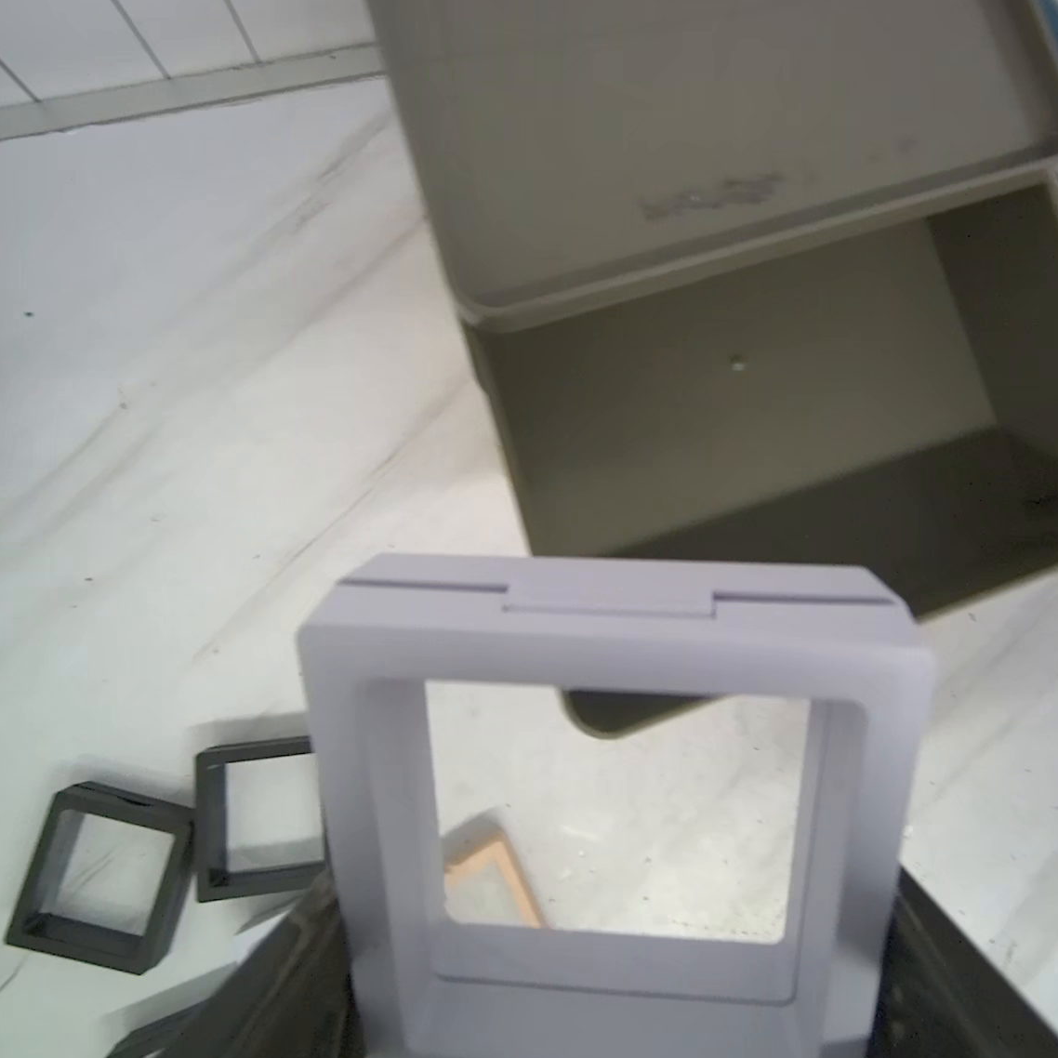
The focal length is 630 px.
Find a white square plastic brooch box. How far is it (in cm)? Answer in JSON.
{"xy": [473, 998], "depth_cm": 8.6}
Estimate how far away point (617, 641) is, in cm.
6.5
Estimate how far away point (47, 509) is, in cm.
34.1
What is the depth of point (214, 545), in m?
0.348
